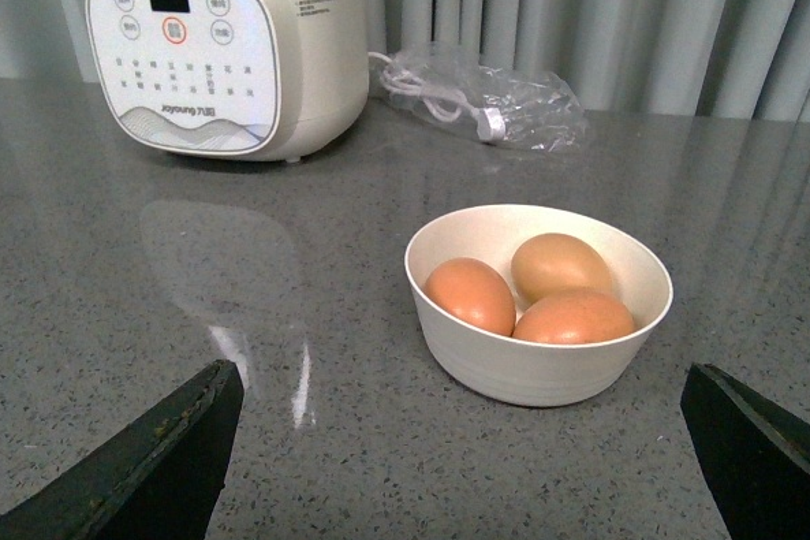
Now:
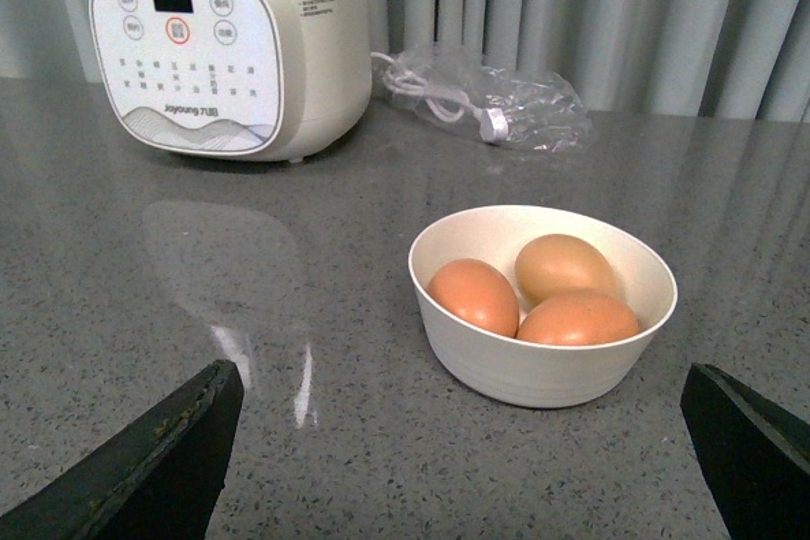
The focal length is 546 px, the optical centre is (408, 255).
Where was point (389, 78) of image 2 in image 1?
[387, 78]
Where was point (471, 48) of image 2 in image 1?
[469, 48]
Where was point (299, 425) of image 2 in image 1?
[296, 424]
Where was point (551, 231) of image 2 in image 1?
[547, 230]
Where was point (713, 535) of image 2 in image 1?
[708, 532]
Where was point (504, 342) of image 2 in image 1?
[500, 341]
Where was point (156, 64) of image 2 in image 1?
[153, 64]
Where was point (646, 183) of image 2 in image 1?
[643, 182]
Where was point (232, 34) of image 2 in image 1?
[229, 34]
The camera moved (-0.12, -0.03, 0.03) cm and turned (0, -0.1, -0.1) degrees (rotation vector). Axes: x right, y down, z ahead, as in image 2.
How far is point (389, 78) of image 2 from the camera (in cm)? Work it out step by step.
In image 1: (387, 78)
Lens distortion: small
Corrected for the turn = (387, 78) rotated by (0, 0.1, 0.1) degrees = (388, 78)
Shift in x = 388 - 389 = -1 px, too small to triangulate
Estimated depth ~ 62.8 cm
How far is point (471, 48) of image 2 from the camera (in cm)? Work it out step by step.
In image 1: (469, 48)
Lens distortion: small
Corrected for the turn = (469, 48) rotated by (0, 0.1, 0.1) degrees = (470, 48)
Shift in x = 470 - 471 = -1 px, too small to triangulate
Estimated depth ~ 62.7 cm
